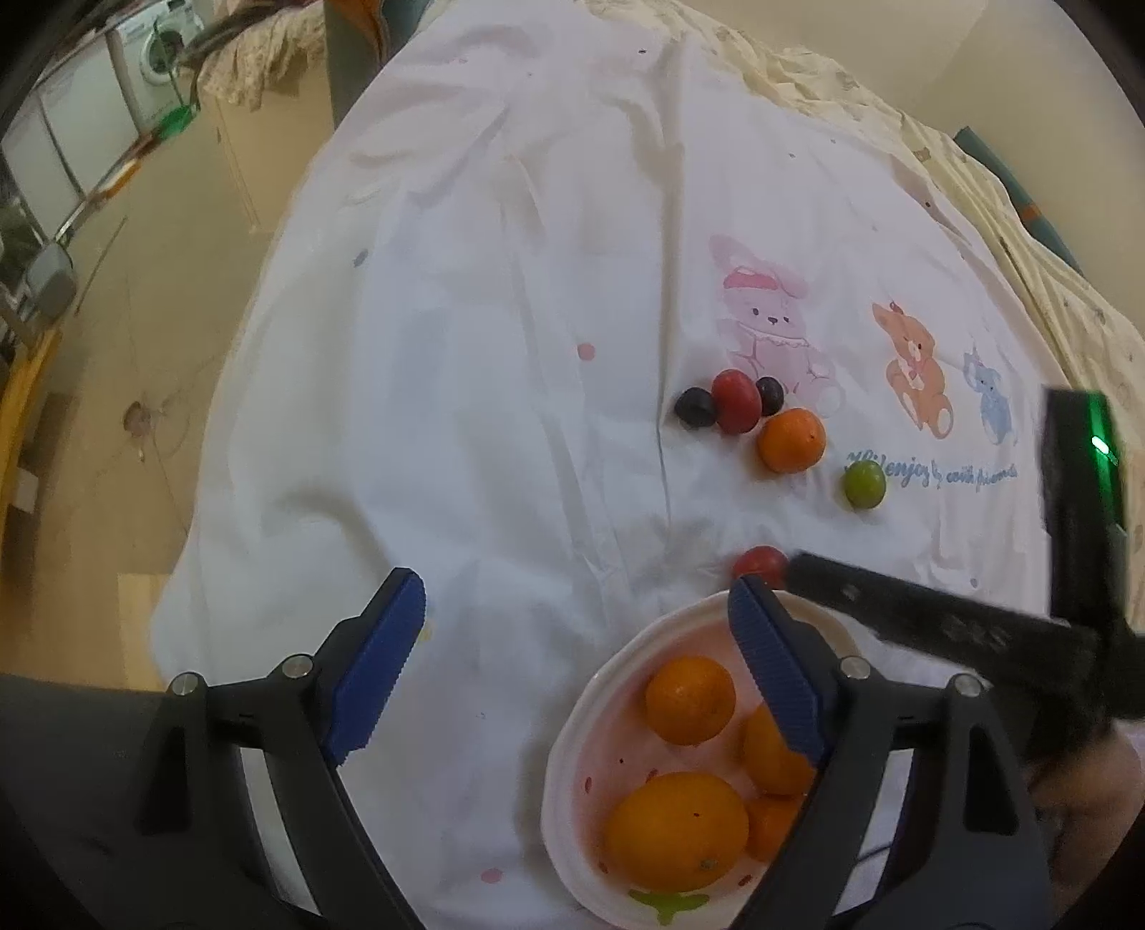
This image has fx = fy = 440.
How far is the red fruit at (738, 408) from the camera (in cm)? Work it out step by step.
Real size ≈ 3.8 cm
Endpoints: (730, 369), (744, 433)
Apparent size = sqrt((744 - 730)^2 + (433 - 369)^2) = 66 px
Depth = focal length * real size / apparent size = 440 * 3.8 / 66 = 25.3 cm
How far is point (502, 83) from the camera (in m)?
0.30
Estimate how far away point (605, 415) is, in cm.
23.5
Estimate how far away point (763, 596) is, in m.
0.10
